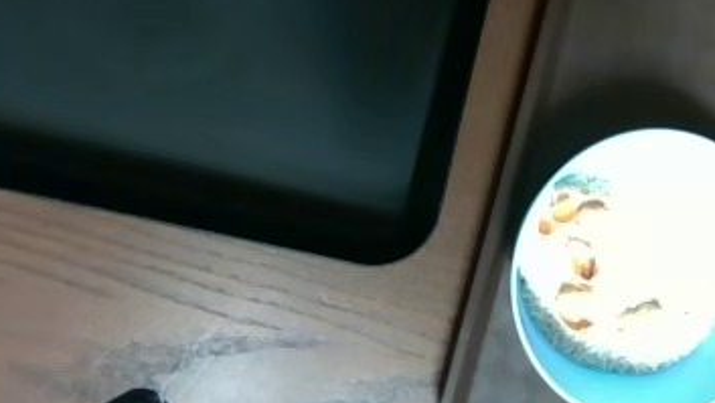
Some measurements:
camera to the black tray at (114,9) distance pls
approximately 28.8 centimeters
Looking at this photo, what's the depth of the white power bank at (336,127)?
can't see any white power bank
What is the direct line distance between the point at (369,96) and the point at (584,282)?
approximately 12.6 centimeters
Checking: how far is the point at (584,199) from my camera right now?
approximately 28.2 centimeters
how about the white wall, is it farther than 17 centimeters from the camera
no white wall in view
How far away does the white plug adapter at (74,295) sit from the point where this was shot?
not in the image
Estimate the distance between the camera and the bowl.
approximately 28.1 centimeters
